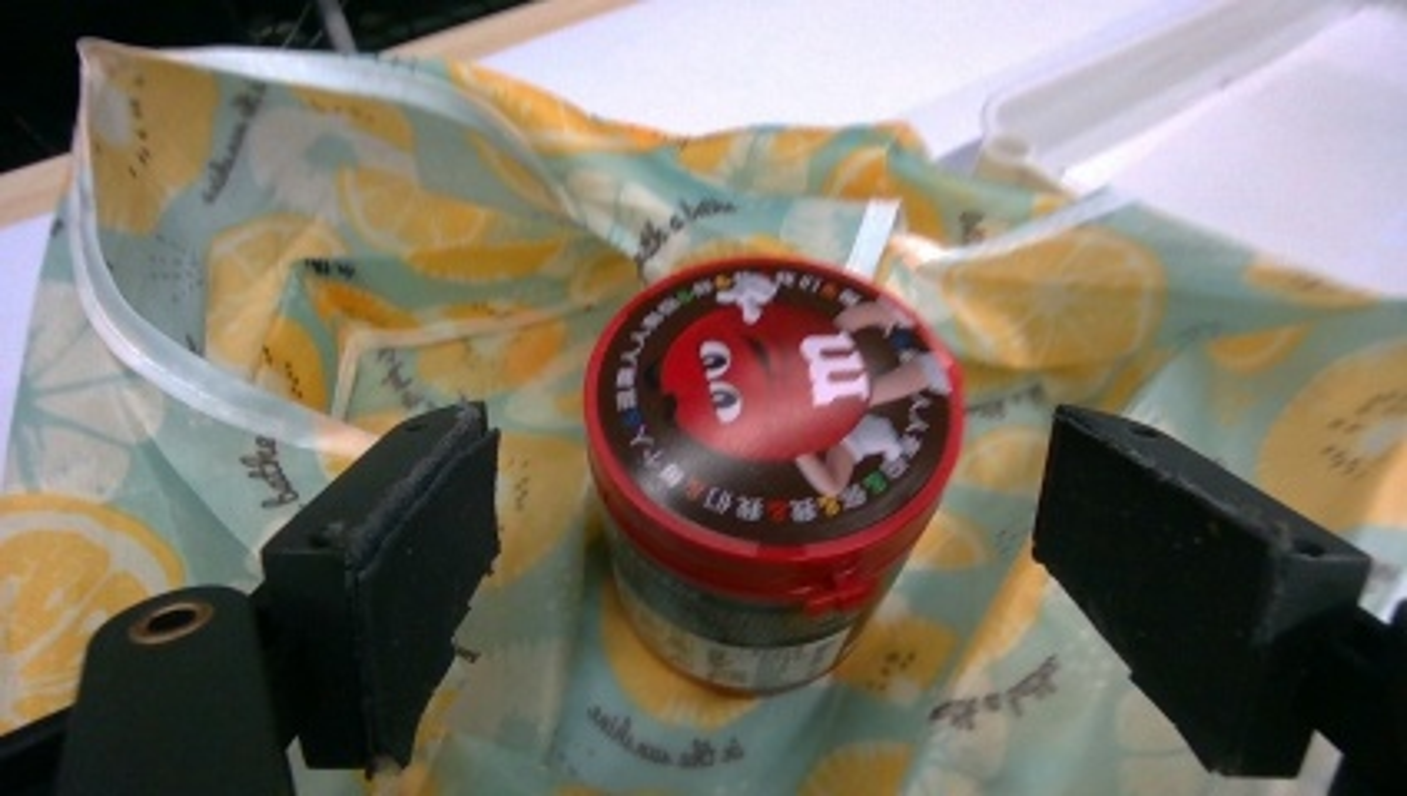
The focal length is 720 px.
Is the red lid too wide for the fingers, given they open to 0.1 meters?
No

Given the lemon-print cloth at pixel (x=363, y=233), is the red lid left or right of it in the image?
right

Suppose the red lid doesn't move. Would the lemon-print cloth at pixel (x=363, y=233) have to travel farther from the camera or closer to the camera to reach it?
closer

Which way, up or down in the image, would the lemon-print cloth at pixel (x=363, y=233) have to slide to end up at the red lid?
down

